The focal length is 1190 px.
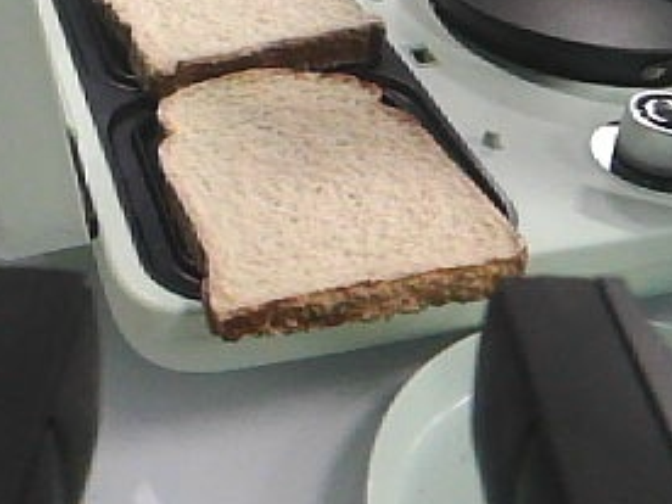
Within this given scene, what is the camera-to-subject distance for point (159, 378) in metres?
0.437

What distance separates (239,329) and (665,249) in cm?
17.0

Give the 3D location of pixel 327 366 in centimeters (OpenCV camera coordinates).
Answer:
(-0.3, 4.1, 44.9)

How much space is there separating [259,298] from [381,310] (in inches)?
1.60

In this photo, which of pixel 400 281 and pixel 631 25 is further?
pixel 631 25

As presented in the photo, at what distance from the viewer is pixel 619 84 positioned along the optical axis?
1.671ft

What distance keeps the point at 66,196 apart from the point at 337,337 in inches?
4.61

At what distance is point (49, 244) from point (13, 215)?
16 mm

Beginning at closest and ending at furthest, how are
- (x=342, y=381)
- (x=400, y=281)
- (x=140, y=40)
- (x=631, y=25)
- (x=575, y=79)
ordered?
(x=400, y=281) < (x=342, y=381) < (x=140, y=40) < (x=575, y=79) < (x=631, y=25)

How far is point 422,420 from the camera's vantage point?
0.413m

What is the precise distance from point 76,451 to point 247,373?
0.333m

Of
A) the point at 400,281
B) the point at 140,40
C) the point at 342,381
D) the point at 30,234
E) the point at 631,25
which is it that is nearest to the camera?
the point at 30,234

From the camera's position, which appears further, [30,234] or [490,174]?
[490,174]

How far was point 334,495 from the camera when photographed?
40.7 centimetres

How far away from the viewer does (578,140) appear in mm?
477

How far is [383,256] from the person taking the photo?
1.274 ft

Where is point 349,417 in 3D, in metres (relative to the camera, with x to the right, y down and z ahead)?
(0.005, 0.057, 0.432)

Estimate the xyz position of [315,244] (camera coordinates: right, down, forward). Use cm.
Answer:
(-0.7, -0.2, 39.1)

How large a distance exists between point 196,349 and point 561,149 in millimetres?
170

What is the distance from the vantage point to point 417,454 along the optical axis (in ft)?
1.340

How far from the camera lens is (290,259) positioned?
38.3 cm

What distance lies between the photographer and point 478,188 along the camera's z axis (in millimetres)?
423

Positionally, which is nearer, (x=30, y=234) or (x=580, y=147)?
(x=30, y=234)
